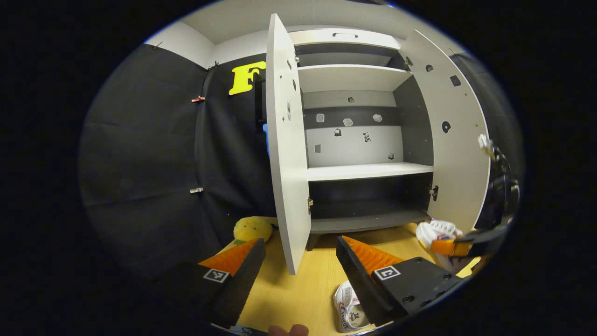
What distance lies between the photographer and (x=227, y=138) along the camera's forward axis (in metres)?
0.873

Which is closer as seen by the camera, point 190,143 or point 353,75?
point 353,75

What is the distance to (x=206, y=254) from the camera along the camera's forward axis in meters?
0.737

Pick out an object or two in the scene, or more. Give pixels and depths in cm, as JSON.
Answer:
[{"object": "yellow plush toy", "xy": [252, 229], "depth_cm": 51.2}]

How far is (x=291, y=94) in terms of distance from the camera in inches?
12.43

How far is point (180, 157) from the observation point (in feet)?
2.334

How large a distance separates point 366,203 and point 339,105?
55.3 centimetres

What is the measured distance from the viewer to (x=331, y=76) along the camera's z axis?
19.81 inches

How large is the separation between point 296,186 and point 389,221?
0.377m

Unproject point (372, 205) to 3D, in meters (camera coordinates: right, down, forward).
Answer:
(0.326, 0.180, 0.578)

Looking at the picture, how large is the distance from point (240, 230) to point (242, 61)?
129.6 cm

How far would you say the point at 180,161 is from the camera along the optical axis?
2.339 feet

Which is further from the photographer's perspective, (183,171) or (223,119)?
(223,119)

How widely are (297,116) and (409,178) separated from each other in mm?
600

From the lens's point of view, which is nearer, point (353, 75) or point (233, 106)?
point (353, 75)

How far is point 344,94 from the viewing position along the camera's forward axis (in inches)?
25.51

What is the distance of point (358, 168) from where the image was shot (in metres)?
0.551

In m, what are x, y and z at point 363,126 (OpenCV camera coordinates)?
(0.321, -0.238, 0.664)
